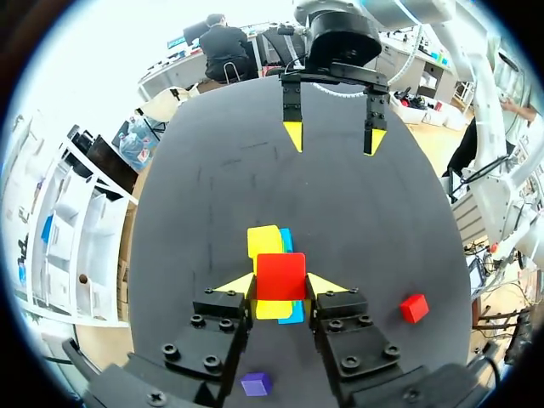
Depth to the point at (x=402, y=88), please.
Estimated at 122.1 centimeters.
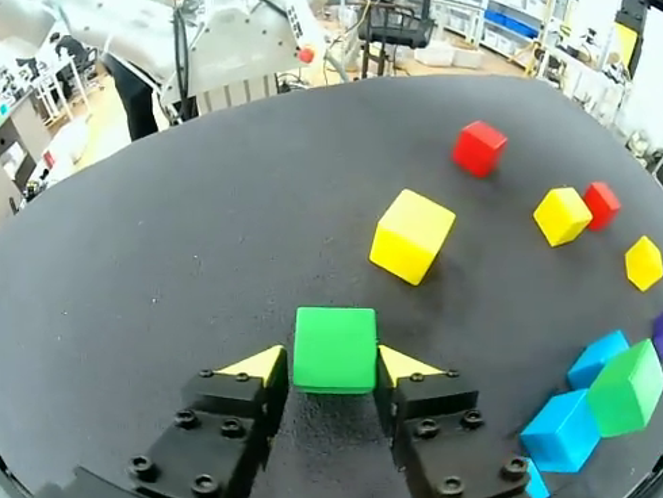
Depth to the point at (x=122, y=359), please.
Estimated at 11.5 centimeters.
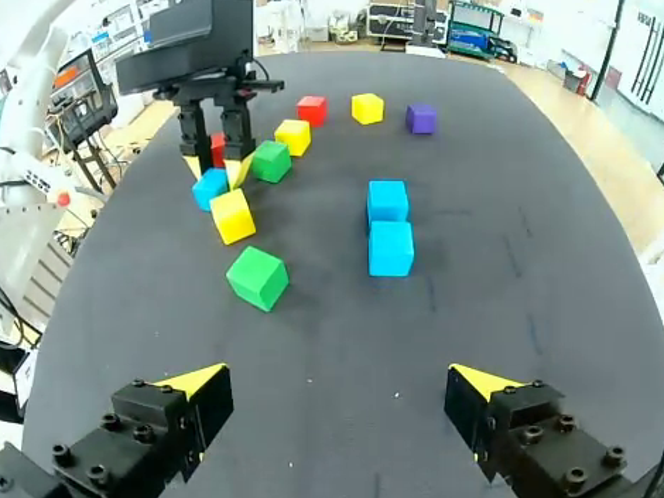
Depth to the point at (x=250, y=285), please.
Estimated at 19.3 centimeters.
